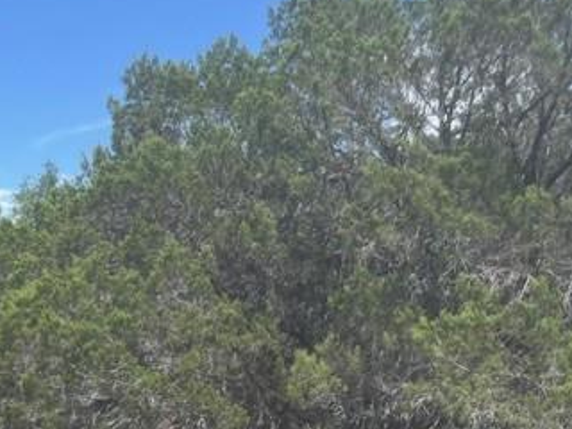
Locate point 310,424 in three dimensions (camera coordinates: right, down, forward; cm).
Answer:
(30, 262, 1132)

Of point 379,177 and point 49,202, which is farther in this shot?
point 49,202

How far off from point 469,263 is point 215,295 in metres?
3.25

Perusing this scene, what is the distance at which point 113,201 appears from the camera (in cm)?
1350

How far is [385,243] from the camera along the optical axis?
34.9ft

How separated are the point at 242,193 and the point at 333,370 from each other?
3.22 metres

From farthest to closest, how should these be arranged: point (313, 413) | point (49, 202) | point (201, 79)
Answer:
point (49, 202), point (201, 79), point (313, 413)

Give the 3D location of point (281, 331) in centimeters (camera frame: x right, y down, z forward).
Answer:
(-6, 155, 1213)

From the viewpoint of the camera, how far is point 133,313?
11.1 meters

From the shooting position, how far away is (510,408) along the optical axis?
28.4 feet

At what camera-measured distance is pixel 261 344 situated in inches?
443

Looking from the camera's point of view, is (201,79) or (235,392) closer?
(235,392)

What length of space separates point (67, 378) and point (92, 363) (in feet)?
1.52

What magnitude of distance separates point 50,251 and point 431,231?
20.4 ft

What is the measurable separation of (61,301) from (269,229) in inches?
109

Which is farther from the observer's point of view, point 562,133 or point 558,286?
point 562,133

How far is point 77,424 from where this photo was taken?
11472 millimetres

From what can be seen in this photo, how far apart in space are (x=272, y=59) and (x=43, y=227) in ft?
16.7

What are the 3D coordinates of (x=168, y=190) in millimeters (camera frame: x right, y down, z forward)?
(-1603, -324, 12714)

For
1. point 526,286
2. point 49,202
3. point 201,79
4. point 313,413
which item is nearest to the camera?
point 526,286

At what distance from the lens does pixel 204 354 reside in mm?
10916

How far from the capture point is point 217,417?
10.7 m

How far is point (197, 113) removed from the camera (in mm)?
15270
